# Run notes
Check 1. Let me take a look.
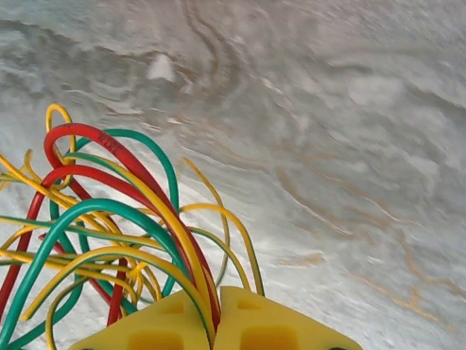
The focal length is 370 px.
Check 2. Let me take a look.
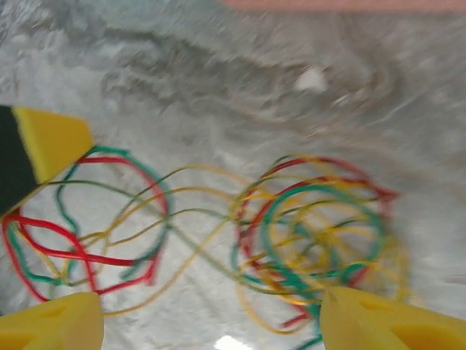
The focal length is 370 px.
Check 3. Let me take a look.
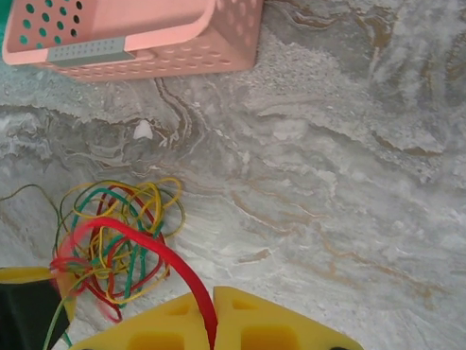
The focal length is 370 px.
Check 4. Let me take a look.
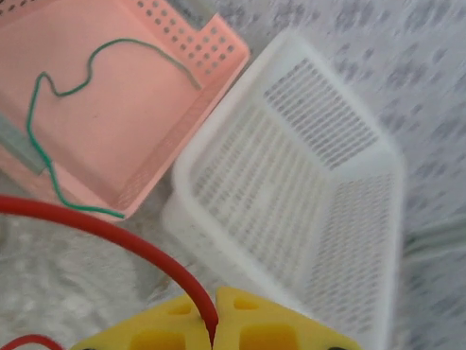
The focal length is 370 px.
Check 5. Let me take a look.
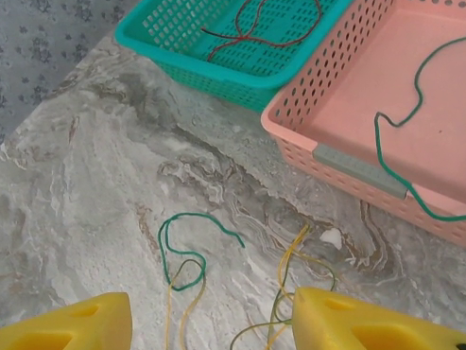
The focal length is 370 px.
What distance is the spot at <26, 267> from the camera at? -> About 43.9cm from the camera.
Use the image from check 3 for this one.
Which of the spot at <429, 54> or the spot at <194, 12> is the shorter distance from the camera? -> It's the spot at <429, 54>.
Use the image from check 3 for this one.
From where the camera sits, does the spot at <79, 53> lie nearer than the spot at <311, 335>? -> No
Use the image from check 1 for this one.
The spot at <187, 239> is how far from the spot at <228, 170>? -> My estimate is 14.0cm.
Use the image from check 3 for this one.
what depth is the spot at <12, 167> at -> It's about 39.9cm away.
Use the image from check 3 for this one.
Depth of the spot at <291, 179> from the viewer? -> Its depth is about 25.7cm.
